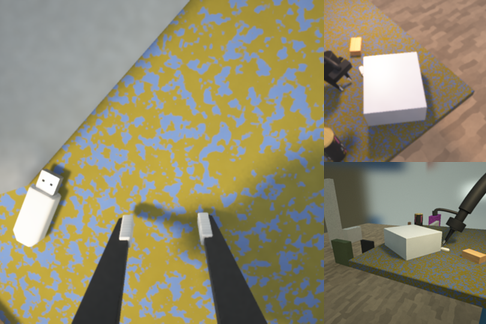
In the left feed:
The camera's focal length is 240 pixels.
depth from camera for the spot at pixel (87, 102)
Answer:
I'd estimate 0.127 m.
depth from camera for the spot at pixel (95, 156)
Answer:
I'd estimate 0.145 m.
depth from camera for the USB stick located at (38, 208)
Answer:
I'd estimate 0.144 m.
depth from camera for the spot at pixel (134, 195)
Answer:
I'd estimate 0.144 m.
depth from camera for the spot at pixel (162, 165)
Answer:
I'd estimate 0.139 m.
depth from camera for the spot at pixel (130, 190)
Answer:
I'd estimate 0.144 m.
